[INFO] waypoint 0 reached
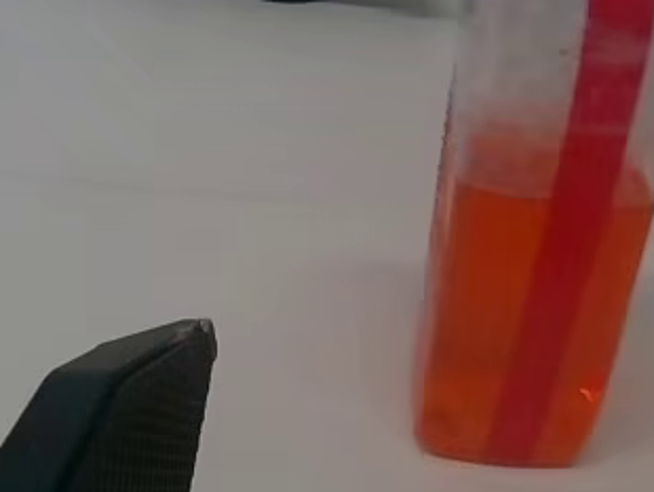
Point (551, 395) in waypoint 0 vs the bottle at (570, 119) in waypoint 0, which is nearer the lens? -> bottle at (570, 119) in waypoint 0
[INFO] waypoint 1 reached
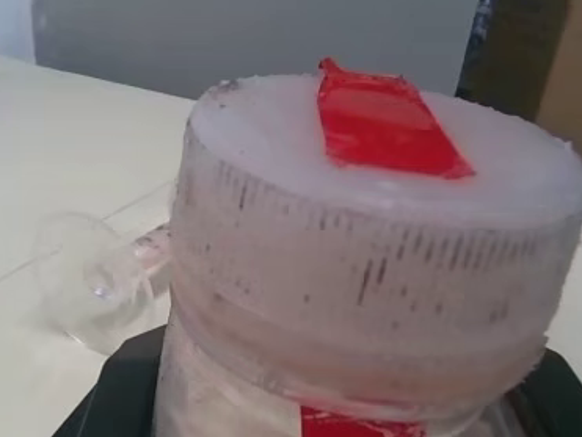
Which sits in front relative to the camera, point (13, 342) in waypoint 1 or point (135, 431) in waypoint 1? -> point (135, 431) in waypoint 1
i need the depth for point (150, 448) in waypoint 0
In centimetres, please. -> 8.4
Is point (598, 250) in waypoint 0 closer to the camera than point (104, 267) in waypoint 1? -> Yes
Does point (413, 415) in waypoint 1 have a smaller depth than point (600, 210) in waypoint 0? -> Yes
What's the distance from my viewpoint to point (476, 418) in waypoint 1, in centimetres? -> 6.6
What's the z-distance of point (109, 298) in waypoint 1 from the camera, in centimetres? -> 31.0
